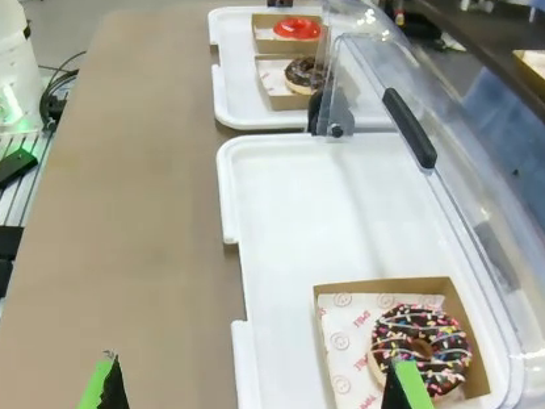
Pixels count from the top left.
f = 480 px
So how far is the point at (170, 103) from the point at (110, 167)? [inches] 6.6 in.
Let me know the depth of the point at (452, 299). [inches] 17.4 in.
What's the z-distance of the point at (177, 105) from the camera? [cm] 71.6 cm.
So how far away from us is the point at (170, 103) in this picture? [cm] 71.9 cm.
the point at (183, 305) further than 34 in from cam No.
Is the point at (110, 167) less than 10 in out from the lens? No.
